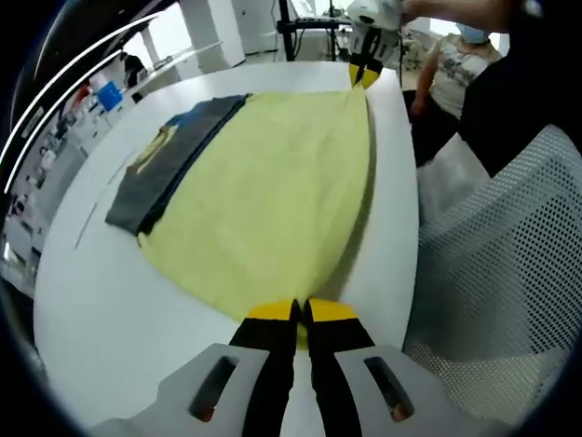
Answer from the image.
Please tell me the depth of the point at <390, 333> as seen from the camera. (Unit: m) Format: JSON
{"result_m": 0.122}

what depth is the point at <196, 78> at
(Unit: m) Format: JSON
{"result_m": 0.575}

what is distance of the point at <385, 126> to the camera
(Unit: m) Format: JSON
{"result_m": 0.247}

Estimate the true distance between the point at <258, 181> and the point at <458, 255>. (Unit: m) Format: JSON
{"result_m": 0.217}

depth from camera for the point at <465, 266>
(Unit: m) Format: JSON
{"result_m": 0.112}

